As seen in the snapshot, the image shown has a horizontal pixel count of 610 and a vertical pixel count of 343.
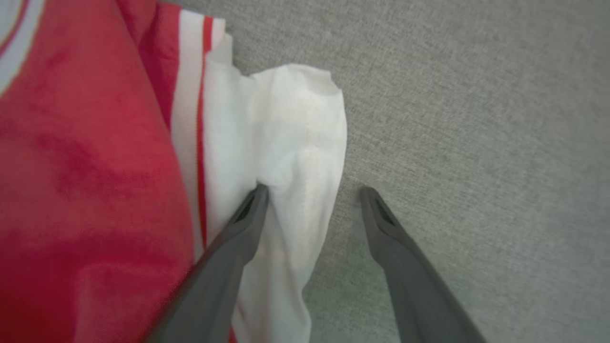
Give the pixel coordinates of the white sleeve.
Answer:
[295,124]

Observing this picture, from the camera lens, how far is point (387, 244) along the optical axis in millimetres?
78

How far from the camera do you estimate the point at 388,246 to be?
0.255 feet
